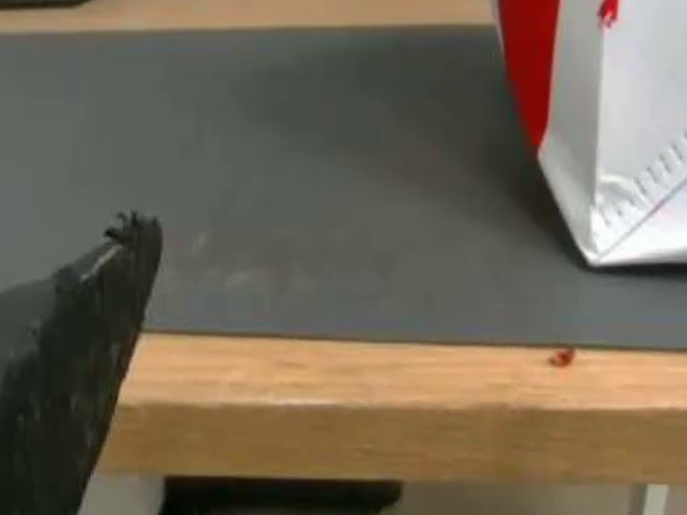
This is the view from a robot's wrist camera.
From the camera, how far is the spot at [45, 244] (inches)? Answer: 12
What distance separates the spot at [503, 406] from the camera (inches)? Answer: 8
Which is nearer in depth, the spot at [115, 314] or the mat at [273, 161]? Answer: spot at [115, 314]
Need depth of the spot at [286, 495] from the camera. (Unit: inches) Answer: 51
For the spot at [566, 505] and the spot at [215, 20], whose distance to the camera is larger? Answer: spot at [566, 505]
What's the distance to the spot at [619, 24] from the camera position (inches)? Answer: 9
